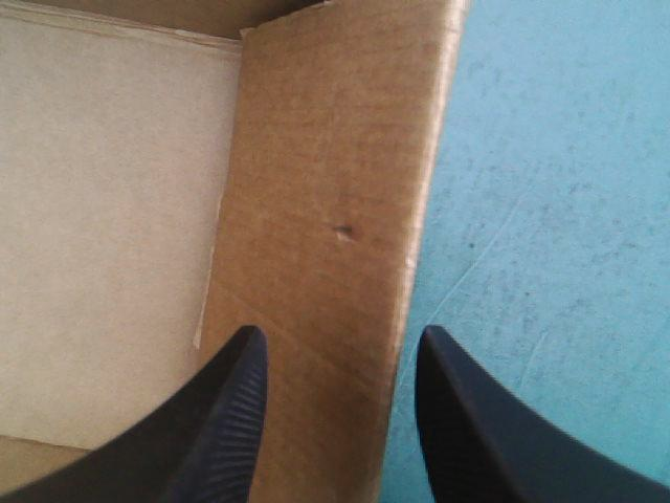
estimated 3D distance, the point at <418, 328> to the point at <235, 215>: 91 millimetres
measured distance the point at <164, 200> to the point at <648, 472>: 235 millimetres
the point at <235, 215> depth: 190 millimetres
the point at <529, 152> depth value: 215 millimetres
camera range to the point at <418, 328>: 219 millimetres
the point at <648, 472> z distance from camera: 223 millimetres
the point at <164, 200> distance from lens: 214 millimetres
